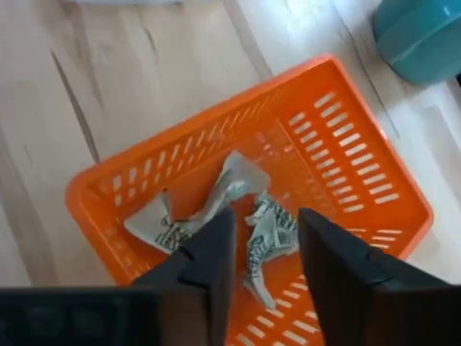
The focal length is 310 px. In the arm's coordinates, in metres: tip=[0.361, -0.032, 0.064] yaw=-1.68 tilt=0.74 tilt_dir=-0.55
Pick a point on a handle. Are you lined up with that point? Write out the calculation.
Handle: pixel (428, 18)
Going straight down, the gripper lands at: (213, 242)
Gap right in the image ≈ 0.130 m
Gap up in the image ≈ 0.148 m
Image right, in the arm's axes = (cos(yaw), sin(yaw)) = (cos(-1.68), sin(-1.68)) = (-0.109, -0.994)
Image up, in the arm's axes = (-sin(yaw), cos(yaw)) = (0.994, -0.109)
Move = gap right × image right + gap up × image up = 0.130 × (-0.109, -0.994) + 0.148 × (0.994, -0.109) = (0.133, -0.145) m
Goal = tip + move = (0.361, -0.032) + (0.133, -0.145) = (0.494, -0.177) m
Length of the move = √(0.133² + (-0.145)²) = 0.197 m
Lined up (within 0.02 m)? 0.197 ≥ 0.02, so no
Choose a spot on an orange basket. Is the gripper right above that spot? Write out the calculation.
Orange basket: pixel (300, 125)
Going straight down, the gripper lands at: (213, 242)
Gap right in the image ≈ 0.051 m
Gap up in the image ≈ 0.075 m
Image right, in the arm's axes = (cos(yaw), sin(yaw)) = (cos(-1.68), sin(-1.68)) = (-0.109, -0.994)
Image up, in the arm's axes = (-sin(yaw), cos(yaw)) = (0.994, -0.109)
Move = gap right × image right + gap up × image up = 0.051 × (-0.109, -0.994) + 0.075 × (0.994, -0.109) = (0.069, -0.059) m
Goal = tip + move = (0.361, -0.032) + (0.069, -0.059) = (0.430, -0.091) m
Length of the move = √(0.069² + (-0.059)²) = 0.091 m
Lined up (within 0.02 m)? 0.091 ≥ 0.02, so no
